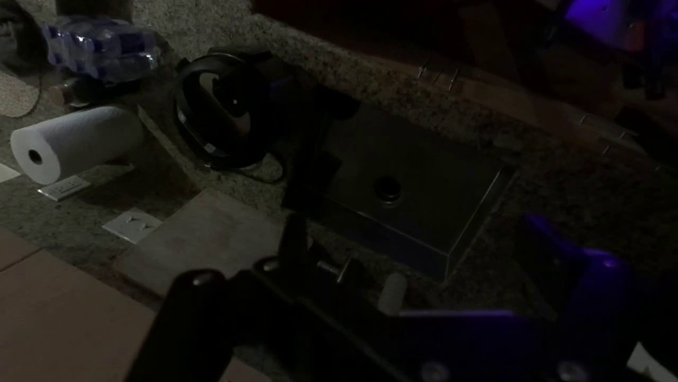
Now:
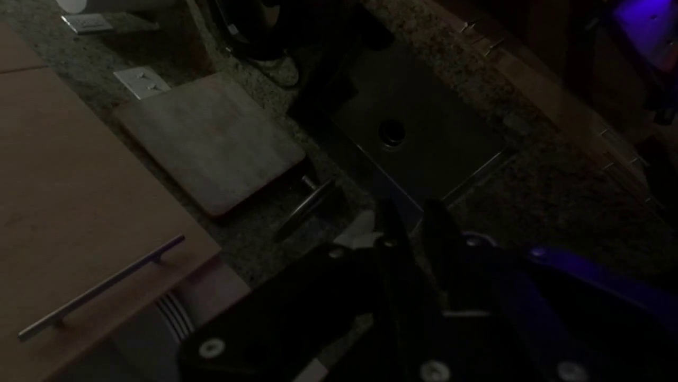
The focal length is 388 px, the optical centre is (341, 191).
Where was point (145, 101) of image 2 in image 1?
[142, 243]
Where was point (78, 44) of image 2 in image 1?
[60, 211]
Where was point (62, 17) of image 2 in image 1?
[39, 190]
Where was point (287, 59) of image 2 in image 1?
[266, 156]
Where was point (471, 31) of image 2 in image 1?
[427, 72]
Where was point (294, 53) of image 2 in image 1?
[272, 148]
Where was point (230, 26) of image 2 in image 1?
[206, 146]
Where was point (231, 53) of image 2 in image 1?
[211, 168]
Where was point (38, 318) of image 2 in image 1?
out of view
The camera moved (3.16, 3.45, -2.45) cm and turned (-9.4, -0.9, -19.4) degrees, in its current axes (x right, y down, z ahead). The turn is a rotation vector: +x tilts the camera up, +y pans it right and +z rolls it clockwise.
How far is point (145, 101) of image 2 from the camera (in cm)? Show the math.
In image 1: (142, 243)
Lens distortion: small
With the camera's turn undone = (142, 243) rotated by (9.4, 0.9, 19.4) degrees = (153, 112)
Disparity in y = 112 − 101 = 11 px
Pixels from centre = 112 − 191 = -79 px
Depth = (focal length × move down − pixels from centre × move ahead) ÷ disparity = (388 × 3.45 − (-79) × (-2.45)) ÷ 11 = (1338.6 − 193.55) ÷ 11 = 1145.05 ÷ 11 = 104.1 cm
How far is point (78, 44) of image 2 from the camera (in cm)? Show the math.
In image 1: (60, 211)
Lens distortion: small
With the camera's turn undone = (60, 211) rotated by (9.4, 0.9, 19.4) degrees = (82, 53)
Disparity in y = 53 − 44 = 9 px, too small to triangulate
Depth ≈ 112.4 cm
